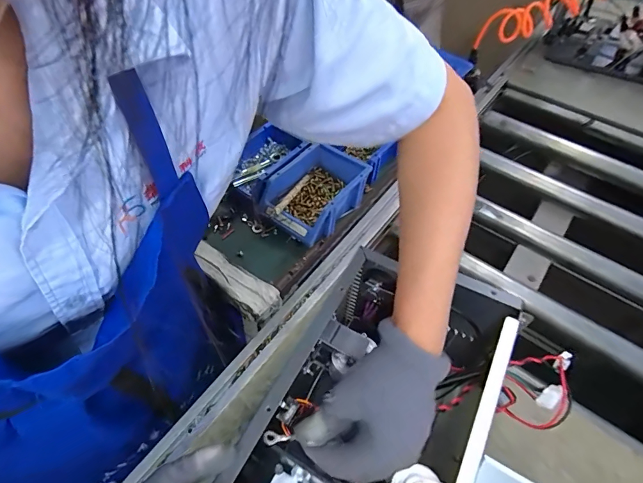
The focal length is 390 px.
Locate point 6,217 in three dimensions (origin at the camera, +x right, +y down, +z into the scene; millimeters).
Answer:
(-155, -12, 179)

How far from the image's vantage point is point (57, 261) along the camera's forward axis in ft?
0.686

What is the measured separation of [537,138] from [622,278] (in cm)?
39.7

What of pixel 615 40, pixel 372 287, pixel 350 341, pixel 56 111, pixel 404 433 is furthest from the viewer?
pixel 615 40

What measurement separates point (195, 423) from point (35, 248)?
1.350ft

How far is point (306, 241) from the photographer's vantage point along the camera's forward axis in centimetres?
64.1

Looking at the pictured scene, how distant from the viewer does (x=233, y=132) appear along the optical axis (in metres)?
0.278

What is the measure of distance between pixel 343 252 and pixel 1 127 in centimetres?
58.7

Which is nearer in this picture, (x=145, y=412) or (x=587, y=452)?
(x=145, y=412)

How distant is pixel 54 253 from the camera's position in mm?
205

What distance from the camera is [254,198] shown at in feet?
2.255

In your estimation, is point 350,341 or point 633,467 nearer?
point 350,341

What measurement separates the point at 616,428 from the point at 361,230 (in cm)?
47.1

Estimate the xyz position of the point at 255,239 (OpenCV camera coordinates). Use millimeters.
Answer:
(-118, -4, 676)

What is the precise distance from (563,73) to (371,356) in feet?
3.533

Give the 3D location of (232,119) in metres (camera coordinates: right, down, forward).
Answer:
(-0.064, -0.086, 0.271)

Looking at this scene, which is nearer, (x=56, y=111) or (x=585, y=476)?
(x=56, y=111)

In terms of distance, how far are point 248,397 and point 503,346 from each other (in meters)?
0.341

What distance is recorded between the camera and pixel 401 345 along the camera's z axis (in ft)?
0.971

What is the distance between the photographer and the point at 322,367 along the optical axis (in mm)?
483

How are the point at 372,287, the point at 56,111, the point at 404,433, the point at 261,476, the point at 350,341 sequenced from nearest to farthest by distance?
the point at 56,111, the point at 404,433, the point at 261,476, the point at 350,341, the point at 372,287

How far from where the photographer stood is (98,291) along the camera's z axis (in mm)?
251

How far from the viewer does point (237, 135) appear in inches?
11.09
